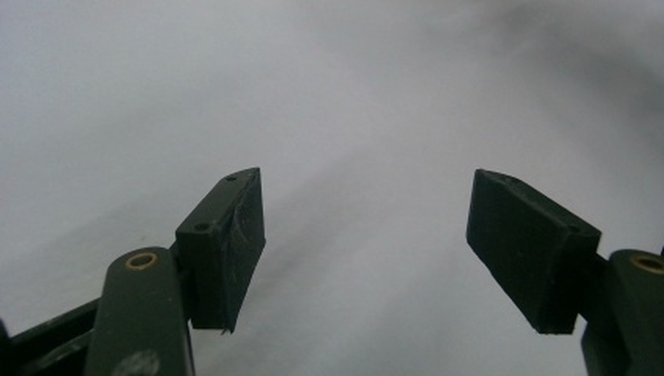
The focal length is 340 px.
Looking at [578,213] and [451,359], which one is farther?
[578,213]

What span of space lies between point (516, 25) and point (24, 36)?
332mm

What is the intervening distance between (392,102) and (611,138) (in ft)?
0.584

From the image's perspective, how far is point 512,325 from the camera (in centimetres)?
16.3

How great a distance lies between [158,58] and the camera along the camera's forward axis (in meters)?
0.174

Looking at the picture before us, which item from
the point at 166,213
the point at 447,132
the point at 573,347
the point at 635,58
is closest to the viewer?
the point at 166,213

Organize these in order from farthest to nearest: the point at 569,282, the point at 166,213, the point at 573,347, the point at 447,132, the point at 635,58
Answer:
the point at 635,58 → the point at 447,132 → the point at 573,347 → the point at 166,213 → the point at 569,282

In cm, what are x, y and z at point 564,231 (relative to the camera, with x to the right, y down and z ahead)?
(4.8, 0.9, 7.0)

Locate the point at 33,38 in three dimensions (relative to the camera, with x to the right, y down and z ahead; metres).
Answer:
(-0.141, -0.071, 0.160)

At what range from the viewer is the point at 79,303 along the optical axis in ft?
0.395

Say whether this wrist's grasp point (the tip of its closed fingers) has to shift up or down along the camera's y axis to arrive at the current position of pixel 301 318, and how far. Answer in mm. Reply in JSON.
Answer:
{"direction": "down", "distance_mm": 47}

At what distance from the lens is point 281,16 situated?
0.695 ft

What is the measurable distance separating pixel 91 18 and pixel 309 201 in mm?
147

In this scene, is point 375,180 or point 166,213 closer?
point 166,213

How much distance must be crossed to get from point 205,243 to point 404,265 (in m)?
0.114

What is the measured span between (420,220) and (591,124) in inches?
7.01

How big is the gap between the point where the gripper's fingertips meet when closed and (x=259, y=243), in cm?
3.6

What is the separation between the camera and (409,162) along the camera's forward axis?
0.189 metres

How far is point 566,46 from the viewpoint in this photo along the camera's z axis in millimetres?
290

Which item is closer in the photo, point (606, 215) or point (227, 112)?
point (227, 112)

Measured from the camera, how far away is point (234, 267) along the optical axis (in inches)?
3.02

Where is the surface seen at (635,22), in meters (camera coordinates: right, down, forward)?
(0.309, -0.167, 0.342)

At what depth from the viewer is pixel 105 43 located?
0.555 feet

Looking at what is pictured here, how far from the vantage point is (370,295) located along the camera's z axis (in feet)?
0.493

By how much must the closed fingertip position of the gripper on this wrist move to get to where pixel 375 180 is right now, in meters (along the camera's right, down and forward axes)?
(0.013, -0.010, 0.065)

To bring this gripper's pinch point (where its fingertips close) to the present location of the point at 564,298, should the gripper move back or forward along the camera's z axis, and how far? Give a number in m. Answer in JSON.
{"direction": "back", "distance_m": 0.039}

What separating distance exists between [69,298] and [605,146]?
0.325 metres
